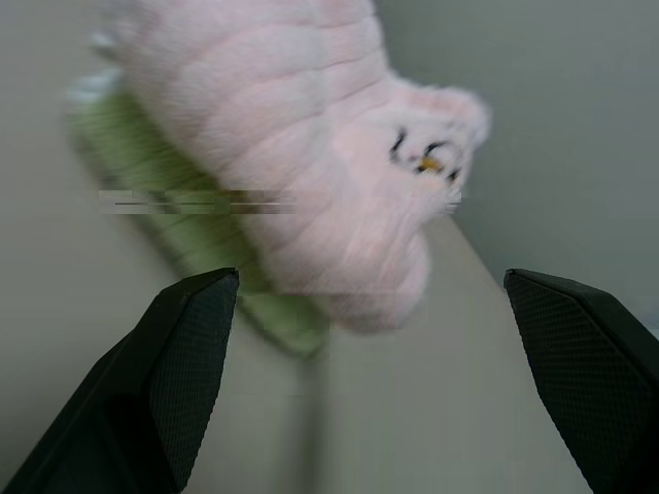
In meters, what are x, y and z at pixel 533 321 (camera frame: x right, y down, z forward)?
(0.045, 0.016, 0.090)

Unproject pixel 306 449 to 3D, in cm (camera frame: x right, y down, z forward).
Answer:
(-1.1, 9.0, 18.1)

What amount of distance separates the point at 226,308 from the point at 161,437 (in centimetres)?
3.6

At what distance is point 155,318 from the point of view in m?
0.07

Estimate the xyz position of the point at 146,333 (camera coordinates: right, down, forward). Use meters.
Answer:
(-0.030, 0.014, 0.065)

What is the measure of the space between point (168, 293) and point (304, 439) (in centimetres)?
13.4

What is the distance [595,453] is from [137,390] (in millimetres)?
75

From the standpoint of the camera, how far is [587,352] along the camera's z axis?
0.07 meters

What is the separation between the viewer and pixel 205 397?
7.9 cm

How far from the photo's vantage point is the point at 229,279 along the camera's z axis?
0.10m

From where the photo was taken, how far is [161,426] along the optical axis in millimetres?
60

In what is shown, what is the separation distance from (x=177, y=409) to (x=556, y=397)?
0.07m

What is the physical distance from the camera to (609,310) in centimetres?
7.1

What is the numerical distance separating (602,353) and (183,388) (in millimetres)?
70

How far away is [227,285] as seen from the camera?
0.308ft

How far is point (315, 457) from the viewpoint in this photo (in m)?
0.18

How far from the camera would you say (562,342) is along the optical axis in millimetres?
77

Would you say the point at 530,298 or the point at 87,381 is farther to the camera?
the point at 530,298
